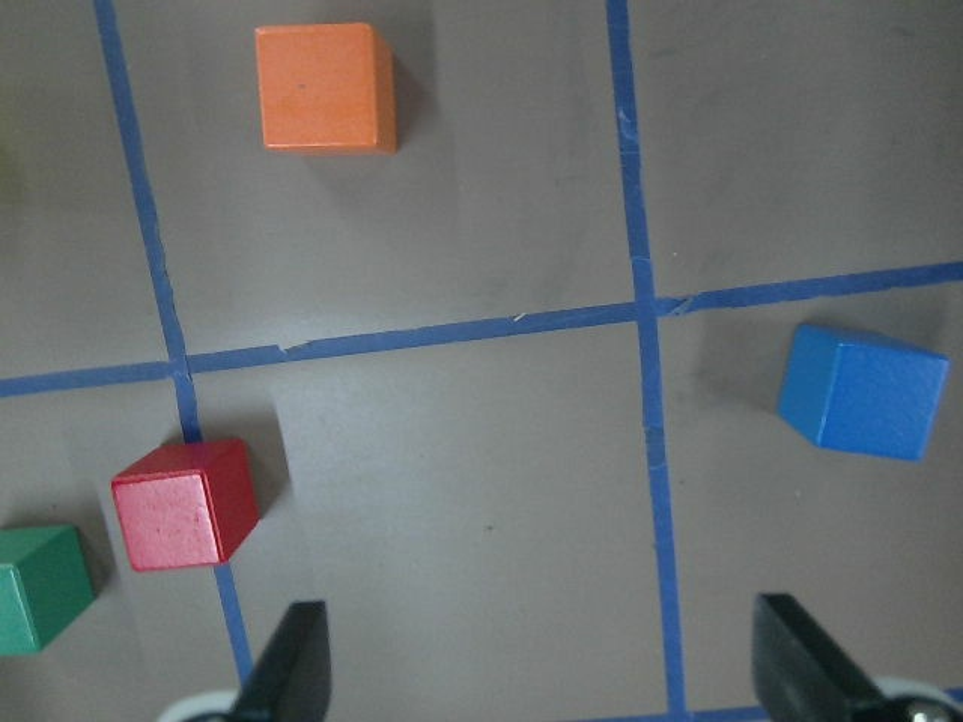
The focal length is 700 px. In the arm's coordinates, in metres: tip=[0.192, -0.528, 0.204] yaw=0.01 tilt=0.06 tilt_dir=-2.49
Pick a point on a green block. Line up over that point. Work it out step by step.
Green block: at (45, 582)
Going straight down, the gripper lands at: (527, 412)
Error right in the picture ≈ -0.254 m
Error up in the picture ≈ -0.082 m
Picture right, in the arm's axes = (cos(yaw), sin(yaw)) = (cos(0.01), sin(0.01)) = (1.000, 0.010)
Picture up, in the arm's axes = (-sin(yaw), cos(yaw)) = (-0.010, 1.000)
Move = error right × picture right + error up × picture up = -0.254 × (1.000, 0.010) + (-0.082) × (-0.010, 1.000) = (-0.253, -0.085) m
New position = tip + move = (0.192, -0.528) + (-0.253, -0.085) = (-0.061, -0.613) m
Distance to move = √((-0.253)² + (-0.085)²) = 0.267 m
Lined up before moving (within 0.02 m)? 0.267 ≥ 0.02, so no
